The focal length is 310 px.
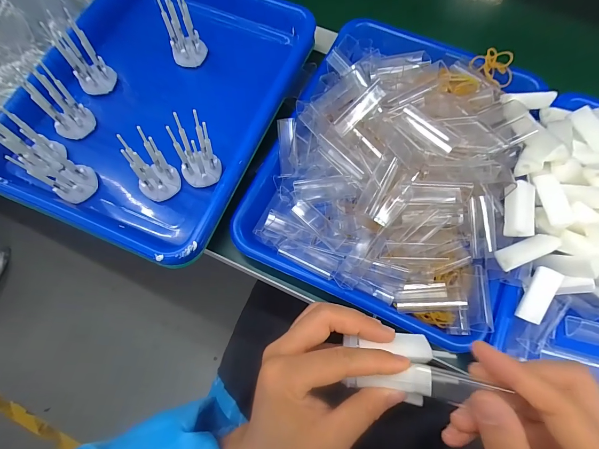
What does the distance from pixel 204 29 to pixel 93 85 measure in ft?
0.468

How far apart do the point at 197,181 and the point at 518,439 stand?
30.2 cm

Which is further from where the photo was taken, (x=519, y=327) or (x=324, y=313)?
(x=519, y=327)

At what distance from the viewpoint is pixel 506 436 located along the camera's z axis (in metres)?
0.160

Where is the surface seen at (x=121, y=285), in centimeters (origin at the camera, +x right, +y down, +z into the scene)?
(-58.3, 20.1, 97.6)

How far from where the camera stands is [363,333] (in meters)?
0.202

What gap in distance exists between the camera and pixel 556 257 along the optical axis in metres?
0.268

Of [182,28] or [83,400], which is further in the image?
[83,400]

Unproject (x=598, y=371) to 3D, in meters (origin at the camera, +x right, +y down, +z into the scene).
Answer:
(0.263, 0.130, 0.279)

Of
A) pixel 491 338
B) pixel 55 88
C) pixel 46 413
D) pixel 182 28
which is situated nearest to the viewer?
pixel 491 338

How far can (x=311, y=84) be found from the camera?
0.359m

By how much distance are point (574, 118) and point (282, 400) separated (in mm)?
361

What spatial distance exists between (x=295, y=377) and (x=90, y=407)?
1.079 metres

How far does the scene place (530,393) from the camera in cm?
15.9

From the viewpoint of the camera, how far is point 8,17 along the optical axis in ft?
1.038

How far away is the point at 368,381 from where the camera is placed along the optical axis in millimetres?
201

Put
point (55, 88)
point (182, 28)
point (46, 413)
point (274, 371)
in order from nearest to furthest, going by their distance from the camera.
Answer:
1. point (274, 371)
2. point (55, 88)
3. point (182, 28)
4. point (46, 413)

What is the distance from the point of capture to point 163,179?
0.977ft

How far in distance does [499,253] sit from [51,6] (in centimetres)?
51.0

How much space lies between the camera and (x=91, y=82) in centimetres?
33.2

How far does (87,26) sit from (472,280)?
1.614 ft

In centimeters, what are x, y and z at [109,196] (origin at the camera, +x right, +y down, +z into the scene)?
(-19.8, -2.8, 31.4)

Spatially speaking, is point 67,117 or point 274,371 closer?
point 274,371
